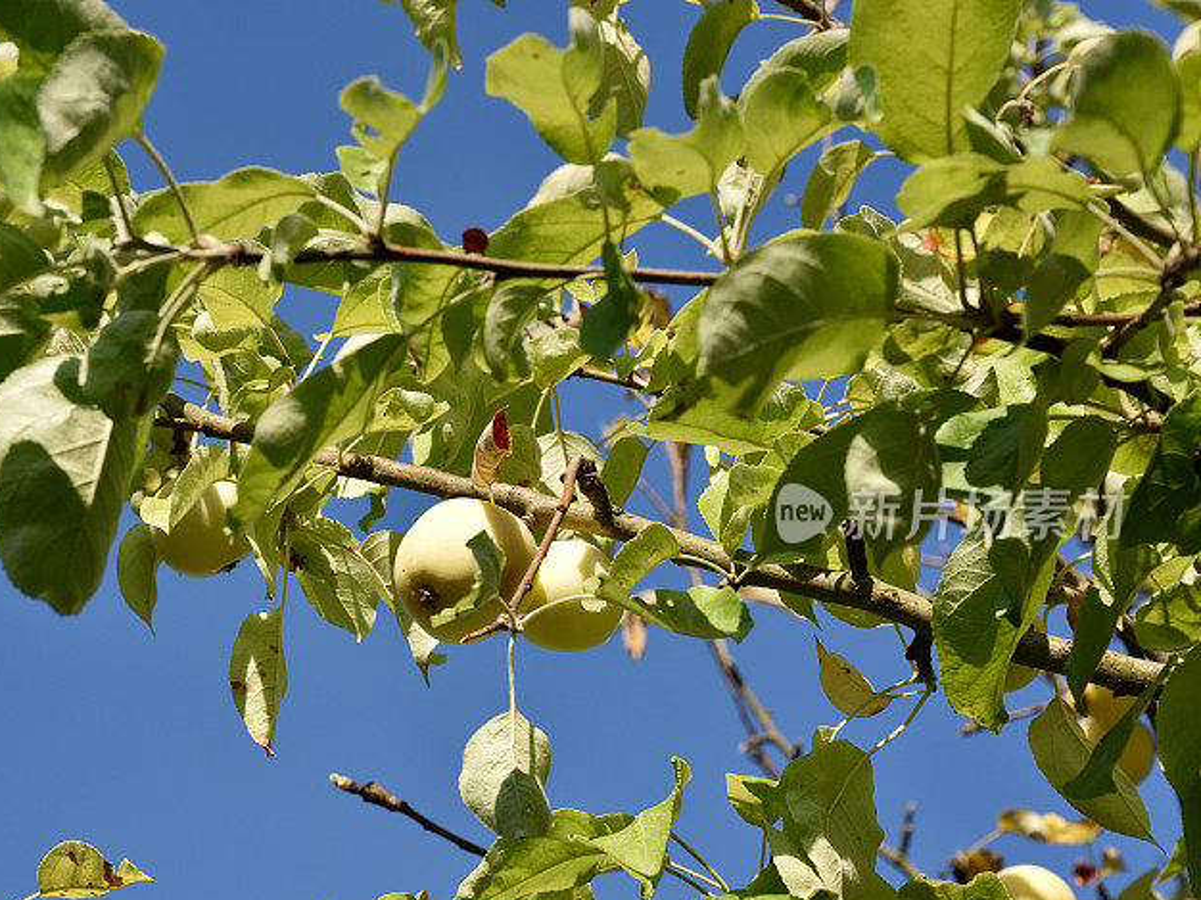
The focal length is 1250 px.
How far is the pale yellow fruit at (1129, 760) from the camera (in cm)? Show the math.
Endpoints: (1083, 718), (1146, 778)
Real span ≈ 17.0 cm
Span in pixels = √((1146 − 1083)² + (778 − 718)²) = 87 px
Depth = focal length × real span / span in pixels = 1250 × 17.0 / 87 = 244.3 cm
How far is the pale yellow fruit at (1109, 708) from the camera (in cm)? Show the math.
Endpoints: (1096, 685), (1096, 738)
Real span ≈ 9.9 cm
Span in pixels = 738 − 685 = 53 px
Depth = focal length × real span / span in pixels = 1250 × 9.9 / 53 = 233.5 cm
